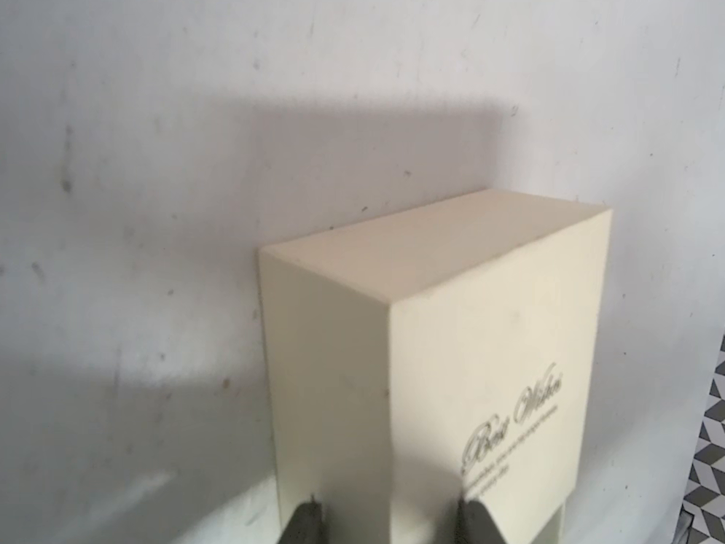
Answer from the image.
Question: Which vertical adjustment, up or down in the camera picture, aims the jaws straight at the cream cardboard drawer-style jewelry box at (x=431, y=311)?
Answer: Move up in the image.

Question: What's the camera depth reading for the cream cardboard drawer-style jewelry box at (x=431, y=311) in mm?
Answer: Roughly 75 millimetres from the viewpoint.

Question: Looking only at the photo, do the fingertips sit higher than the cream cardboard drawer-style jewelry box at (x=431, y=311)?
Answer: No.

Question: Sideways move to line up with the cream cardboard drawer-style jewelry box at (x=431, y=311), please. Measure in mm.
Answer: Roughly 12 millimetres to the right.

